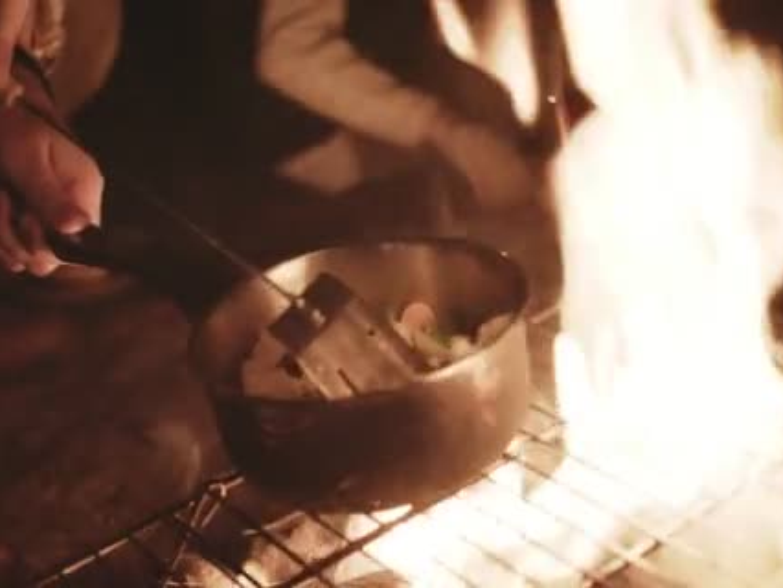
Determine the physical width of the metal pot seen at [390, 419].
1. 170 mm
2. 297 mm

1

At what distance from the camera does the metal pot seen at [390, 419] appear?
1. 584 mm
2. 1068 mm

2

